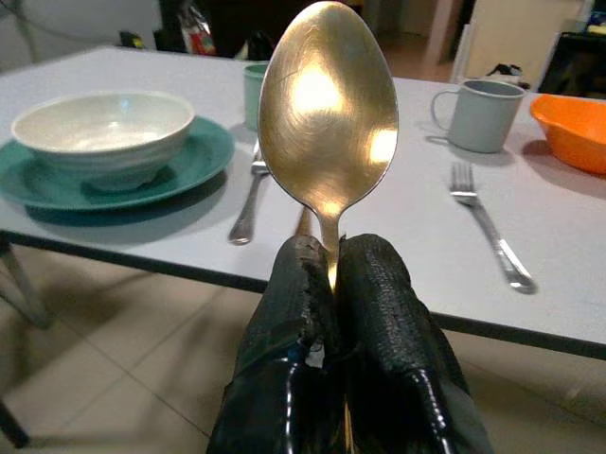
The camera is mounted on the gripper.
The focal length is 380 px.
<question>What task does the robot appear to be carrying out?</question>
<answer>It appears to be arranging tableware on a table.</answer>
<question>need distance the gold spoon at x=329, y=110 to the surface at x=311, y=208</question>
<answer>about 3.0 cm</answer>
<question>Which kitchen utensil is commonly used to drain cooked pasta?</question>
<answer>A colander</answer>
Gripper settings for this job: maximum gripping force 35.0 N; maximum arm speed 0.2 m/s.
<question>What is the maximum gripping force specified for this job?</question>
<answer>35.0 N</answer>
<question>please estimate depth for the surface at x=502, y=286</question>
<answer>about 29.3 cm</answer>
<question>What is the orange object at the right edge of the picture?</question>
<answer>An orange bowl</answer>
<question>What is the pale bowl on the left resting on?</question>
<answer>The bowl is resting on a green plate.</answer>
